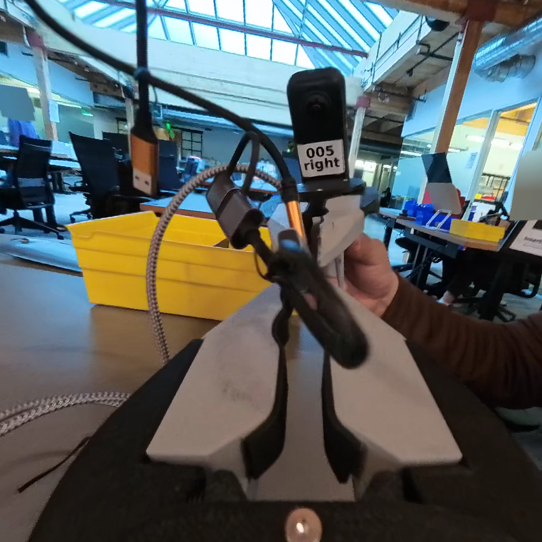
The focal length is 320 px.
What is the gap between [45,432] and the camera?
23.4cm

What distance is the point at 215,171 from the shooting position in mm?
147

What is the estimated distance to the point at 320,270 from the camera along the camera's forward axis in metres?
0.09

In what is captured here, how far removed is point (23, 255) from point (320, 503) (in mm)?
698

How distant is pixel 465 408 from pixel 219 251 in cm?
34.5

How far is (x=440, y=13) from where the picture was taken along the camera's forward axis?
12.458ft

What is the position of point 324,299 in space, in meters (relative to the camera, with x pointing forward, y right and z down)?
(0.082, 0.015, 0.008)

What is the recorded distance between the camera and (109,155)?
2.29 metres

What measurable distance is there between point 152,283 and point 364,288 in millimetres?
191

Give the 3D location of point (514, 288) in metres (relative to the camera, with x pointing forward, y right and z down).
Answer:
(2.121, 1.797, 0.136)

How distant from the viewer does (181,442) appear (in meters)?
0.07

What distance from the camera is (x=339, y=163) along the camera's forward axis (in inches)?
11.34

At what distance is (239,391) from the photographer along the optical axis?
76 mm

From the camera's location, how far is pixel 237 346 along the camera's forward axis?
0.299 ft

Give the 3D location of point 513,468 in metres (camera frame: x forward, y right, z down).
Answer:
(0.052, 0.047, 0.039)
